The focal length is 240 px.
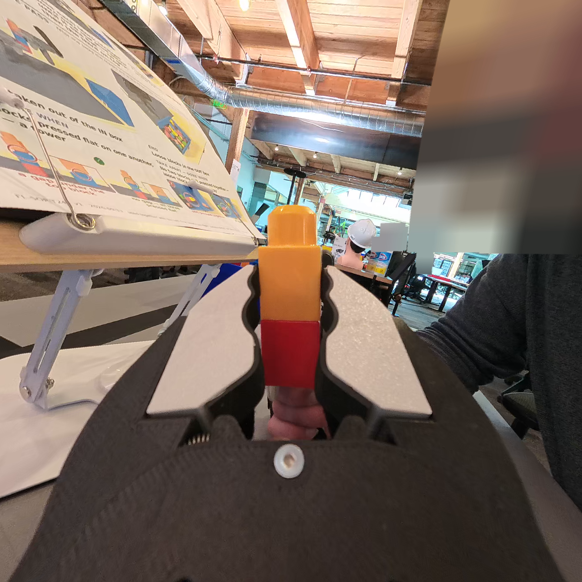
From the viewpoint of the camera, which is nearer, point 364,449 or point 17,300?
point 364,449

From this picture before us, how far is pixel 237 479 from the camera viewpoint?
4.6cm

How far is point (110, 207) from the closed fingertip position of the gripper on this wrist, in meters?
0.116

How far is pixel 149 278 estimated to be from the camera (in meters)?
2.336

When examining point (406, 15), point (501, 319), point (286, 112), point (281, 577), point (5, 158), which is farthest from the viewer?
point (286, 112)

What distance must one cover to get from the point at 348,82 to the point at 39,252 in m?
4.900

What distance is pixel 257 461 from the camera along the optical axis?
4.9 centimetres

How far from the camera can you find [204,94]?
430.7 centimetres

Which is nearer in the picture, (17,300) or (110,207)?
(110,207)

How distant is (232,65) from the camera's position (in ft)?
12.323

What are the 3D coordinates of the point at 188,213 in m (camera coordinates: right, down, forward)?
(-0.094, -0.072, 0.226)

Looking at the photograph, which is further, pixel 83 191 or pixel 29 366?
pixel 29 366

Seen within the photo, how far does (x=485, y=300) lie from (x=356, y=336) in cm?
40.5

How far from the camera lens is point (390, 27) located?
2831mm

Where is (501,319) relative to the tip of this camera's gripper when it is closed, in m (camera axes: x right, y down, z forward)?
(0.310, 0.053, 0.218)

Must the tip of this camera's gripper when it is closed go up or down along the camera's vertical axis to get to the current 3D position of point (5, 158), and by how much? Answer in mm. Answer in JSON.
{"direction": "up", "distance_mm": 55}

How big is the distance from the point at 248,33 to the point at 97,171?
192.03 inches

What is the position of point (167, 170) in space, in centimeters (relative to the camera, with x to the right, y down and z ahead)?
(-12.4, -12.1, 24.4)

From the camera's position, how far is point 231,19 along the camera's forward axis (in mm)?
3311

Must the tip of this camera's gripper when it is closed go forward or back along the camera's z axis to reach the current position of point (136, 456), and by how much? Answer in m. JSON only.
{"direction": "back", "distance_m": 0.090}

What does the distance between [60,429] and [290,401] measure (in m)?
0.185

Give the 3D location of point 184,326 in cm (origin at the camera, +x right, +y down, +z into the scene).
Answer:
(-3.8, 1.3, 8.7)

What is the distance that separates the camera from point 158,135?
0.842 ft

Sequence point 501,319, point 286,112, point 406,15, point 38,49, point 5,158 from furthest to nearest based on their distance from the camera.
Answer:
point 286,112 > point 406,15 > point 501,319 > point 38,49 > point 5,158

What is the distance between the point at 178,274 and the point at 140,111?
3.252m

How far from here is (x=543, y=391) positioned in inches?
11.95

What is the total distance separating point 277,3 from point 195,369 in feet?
12.566
